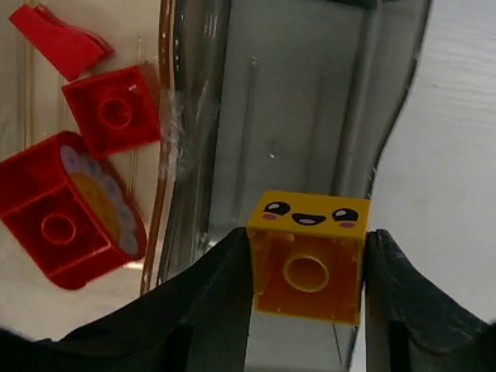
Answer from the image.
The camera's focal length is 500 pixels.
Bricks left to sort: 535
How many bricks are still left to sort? There are 535 bricks left to sort.
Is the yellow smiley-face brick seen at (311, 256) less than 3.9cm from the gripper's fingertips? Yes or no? yes
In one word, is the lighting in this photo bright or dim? Dim
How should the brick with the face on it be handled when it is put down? Lower it gently before releasing
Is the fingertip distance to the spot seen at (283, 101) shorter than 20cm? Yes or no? yes
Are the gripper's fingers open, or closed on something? Closed on a brick
